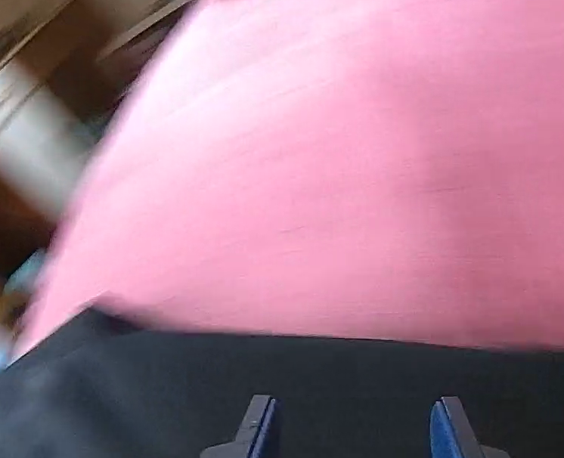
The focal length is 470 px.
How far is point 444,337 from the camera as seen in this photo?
235 mm

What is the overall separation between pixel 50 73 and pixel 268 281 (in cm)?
188.3

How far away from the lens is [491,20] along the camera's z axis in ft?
1.340

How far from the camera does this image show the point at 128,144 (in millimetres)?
748

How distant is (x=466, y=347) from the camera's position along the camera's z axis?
0.224 m

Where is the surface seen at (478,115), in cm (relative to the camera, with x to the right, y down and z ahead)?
(14.8, -9.2, 32.9)

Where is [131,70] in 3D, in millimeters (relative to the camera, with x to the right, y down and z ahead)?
(-755, -781, 2102)

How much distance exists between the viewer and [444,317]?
0.243 m

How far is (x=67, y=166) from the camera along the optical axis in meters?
1.581

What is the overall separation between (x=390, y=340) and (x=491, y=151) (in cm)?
15.7

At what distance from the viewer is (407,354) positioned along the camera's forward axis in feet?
0.750

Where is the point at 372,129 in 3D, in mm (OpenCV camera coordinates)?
(76, -87, 388)

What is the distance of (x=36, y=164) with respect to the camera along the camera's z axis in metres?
1.462

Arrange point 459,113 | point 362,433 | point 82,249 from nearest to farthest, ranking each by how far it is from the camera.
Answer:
1. point 362,433
2. point 459,113
3. point 82,249

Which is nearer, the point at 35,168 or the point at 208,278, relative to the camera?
the point at 208,278

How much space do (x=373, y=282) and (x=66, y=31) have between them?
205.5cm

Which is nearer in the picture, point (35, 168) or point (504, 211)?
point (504, 211)

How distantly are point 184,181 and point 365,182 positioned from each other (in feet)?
0.819

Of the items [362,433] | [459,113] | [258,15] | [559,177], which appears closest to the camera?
[362,433]

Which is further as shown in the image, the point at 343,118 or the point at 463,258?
the point at 343,118

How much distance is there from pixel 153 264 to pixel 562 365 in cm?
38.1

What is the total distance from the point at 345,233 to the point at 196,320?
0.452 ft

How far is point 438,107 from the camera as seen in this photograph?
1.179 ft
